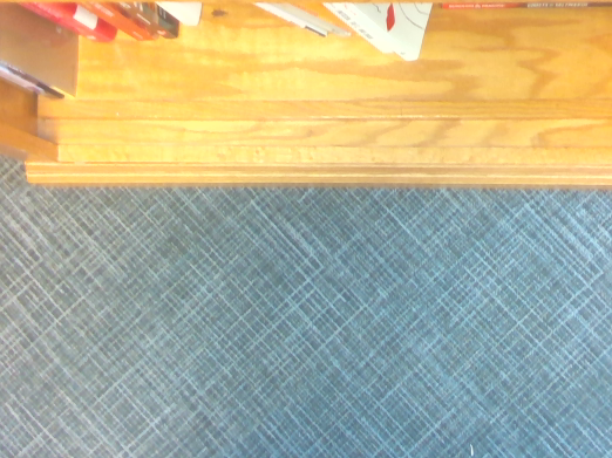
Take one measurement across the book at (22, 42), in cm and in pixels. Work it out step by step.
True size ≈ 7.4 cm
Edge pixels: (5, 78), (36, 15)
Size in the image = √((36 - 5)² + (78 - 15)²) = 70 px
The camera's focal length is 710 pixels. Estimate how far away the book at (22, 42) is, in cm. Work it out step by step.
Depth = focal length × true size / size in the image = 710 × 7.4 / 70 = 75.1 cm
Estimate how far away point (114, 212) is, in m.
0.916
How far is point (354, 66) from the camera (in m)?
0.841
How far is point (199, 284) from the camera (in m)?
0.910
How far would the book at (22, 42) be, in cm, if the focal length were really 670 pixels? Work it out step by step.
Depth = focal length × true size / size in the image = 670 × 7.4 / 70 = 70.8 cm
